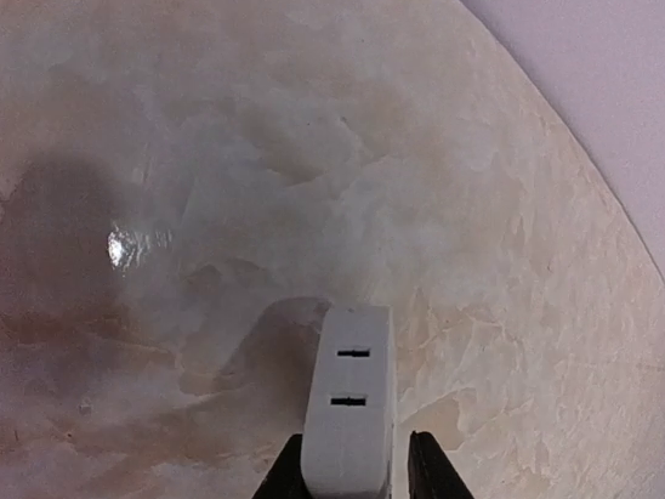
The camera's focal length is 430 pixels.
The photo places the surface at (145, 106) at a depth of 4 inches.
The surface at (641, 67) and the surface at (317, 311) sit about 8 inches from each other.
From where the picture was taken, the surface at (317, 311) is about 5 inches away.
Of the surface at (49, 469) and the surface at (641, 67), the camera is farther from the surface at (641, 67).
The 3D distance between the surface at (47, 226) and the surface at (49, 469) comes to 3 inches.
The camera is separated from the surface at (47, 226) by 4 inches.
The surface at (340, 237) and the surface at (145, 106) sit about 3 inches from each other.
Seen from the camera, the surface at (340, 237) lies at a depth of 6 inches.
